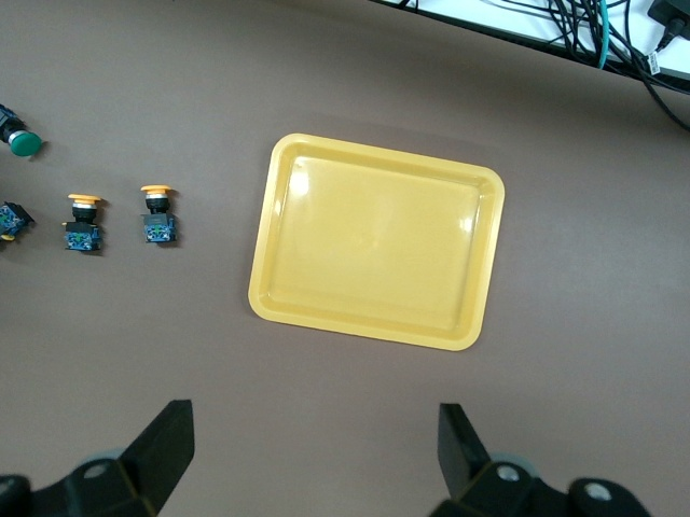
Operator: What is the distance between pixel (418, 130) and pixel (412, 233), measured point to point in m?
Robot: 0.150 m
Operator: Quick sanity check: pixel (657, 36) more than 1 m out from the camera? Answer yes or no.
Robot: no
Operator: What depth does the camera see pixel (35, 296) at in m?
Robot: 0.600 m
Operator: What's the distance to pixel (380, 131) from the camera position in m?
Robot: 0.609 m
